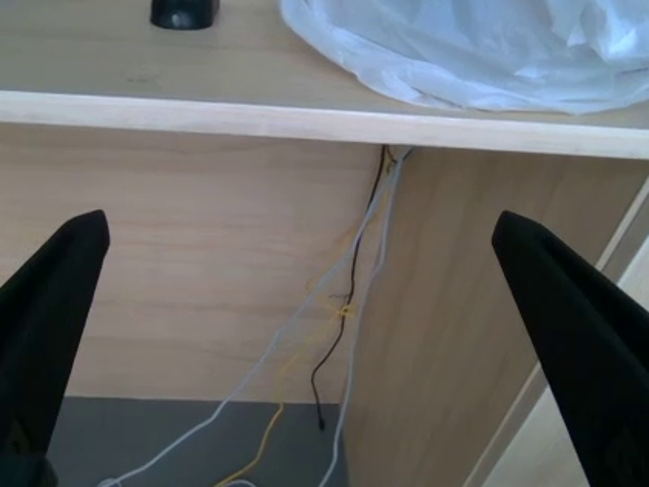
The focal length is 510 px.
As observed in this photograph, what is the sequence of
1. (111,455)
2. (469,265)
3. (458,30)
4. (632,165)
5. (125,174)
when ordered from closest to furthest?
(458,30) < (632,165) < (469,265) < (125,174) < (111,455)

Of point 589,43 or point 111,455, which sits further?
point 111,455

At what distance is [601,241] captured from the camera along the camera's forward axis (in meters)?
0.391

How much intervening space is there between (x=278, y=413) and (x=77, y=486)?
1.482 feet

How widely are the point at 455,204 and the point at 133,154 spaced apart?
485 mm

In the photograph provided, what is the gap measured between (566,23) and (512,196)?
10.83 inches

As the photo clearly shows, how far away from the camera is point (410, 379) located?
0.748m

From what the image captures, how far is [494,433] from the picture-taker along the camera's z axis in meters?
0.532

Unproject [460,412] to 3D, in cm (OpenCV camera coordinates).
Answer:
(15.5, 19.8, 59.9)

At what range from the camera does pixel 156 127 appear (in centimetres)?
24.3

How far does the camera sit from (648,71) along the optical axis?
0.901 ft

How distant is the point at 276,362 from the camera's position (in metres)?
1.076

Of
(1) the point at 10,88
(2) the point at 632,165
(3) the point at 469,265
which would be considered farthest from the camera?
(3) the point at 469,265

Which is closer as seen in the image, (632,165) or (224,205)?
(632,165)

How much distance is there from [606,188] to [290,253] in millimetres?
593

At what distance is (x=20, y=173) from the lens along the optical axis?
741 mm

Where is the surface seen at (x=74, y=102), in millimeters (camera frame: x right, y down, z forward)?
(-124, -70, 232)

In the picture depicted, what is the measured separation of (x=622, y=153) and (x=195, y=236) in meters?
0.694

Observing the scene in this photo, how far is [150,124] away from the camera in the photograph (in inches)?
9.52

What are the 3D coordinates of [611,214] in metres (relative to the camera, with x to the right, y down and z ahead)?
(0.205, -0.020, 0.383)

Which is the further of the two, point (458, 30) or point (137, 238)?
point (137, 238)

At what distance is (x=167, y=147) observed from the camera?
0.752m

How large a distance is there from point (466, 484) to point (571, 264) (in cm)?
55.0
